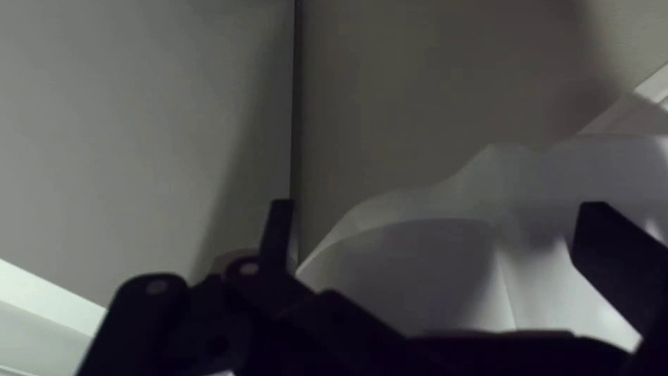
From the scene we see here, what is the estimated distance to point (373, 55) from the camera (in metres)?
1.163

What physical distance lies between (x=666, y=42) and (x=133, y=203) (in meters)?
0.899

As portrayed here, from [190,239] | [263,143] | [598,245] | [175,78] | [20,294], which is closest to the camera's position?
[598,245]

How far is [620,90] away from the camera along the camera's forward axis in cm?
87.3

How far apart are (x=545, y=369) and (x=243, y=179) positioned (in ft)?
2.428

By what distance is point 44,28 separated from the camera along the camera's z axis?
1.633 feet

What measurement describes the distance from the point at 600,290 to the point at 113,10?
2.023 ft

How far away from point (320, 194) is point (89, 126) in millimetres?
537

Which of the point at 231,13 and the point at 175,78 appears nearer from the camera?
the point at 175,78

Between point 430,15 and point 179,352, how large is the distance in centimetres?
116.1

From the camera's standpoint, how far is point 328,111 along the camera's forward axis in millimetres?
1122

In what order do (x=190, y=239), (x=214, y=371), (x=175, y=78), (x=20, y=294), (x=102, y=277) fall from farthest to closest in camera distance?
1. (x=175, y=78)
2. (x=190, y=239)
3. (x=102, y=277)
4. (x=20, y=294)
5. (x=214, y=371)

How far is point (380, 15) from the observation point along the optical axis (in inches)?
48.42

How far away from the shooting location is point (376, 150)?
1.012 m

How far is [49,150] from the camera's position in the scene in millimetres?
469

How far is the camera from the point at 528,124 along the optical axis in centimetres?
90.8

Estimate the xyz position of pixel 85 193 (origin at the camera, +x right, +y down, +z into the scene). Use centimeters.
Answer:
(-23.6, 0.5, 49.8)

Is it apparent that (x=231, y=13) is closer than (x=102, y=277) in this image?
No

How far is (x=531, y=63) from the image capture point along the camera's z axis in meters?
0.976

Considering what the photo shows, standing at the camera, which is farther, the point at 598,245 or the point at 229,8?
the point at 229,8

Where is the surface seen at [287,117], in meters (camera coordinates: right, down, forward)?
(-0.094, -0.144, 1.056)

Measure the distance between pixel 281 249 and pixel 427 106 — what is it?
36.67 inches

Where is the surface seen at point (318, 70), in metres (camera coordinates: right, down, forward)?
(-0.037, -0.278, 1.210)
